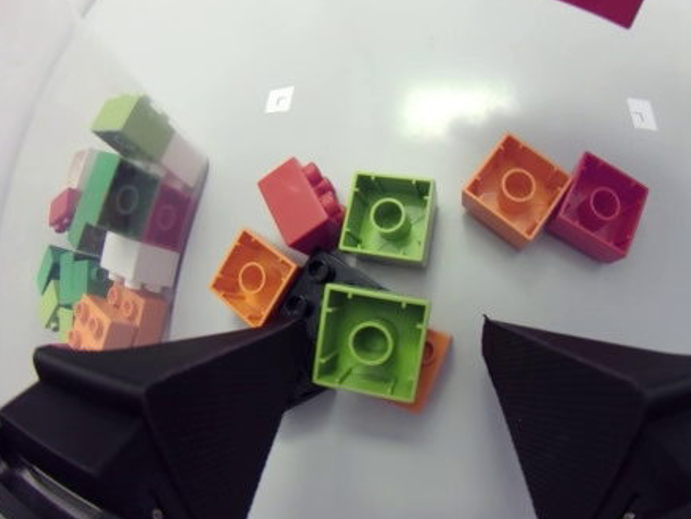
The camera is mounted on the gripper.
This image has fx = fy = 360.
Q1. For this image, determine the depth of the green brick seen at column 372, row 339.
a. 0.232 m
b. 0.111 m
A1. b. 0.111 m

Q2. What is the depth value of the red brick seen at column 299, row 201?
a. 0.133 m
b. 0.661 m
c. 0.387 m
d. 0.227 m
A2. a. 0.133 m

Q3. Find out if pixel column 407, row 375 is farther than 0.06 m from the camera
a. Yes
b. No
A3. a. Yes

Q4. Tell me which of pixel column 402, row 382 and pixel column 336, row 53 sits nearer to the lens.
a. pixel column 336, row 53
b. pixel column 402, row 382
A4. b. pixel column 402, row 382

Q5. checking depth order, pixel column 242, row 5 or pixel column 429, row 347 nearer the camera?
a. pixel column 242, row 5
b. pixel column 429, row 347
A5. b. pixel column 429, row 347

